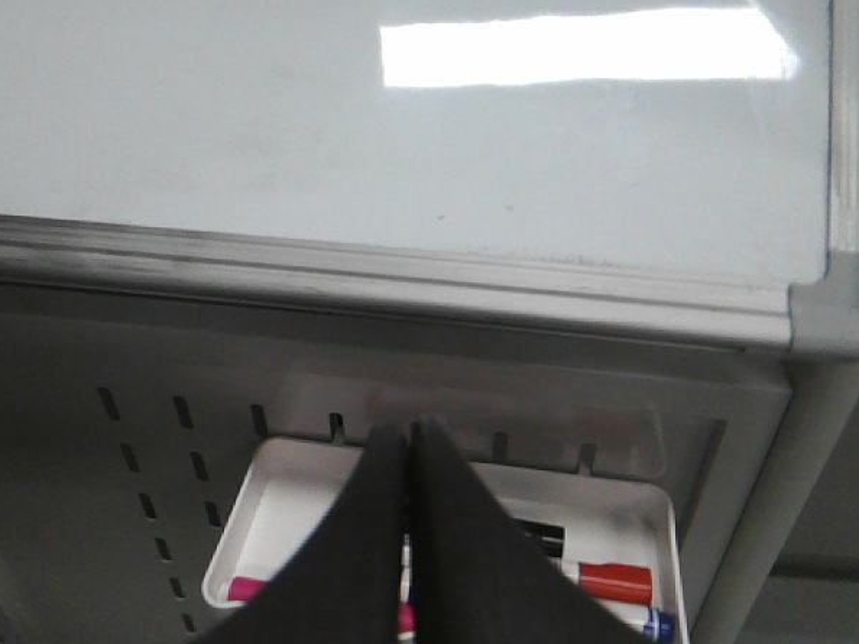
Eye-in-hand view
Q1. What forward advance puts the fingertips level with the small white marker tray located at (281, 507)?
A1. Approximately 18.9 centimetres

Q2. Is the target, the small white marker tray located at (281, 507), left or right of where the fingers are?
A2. Left

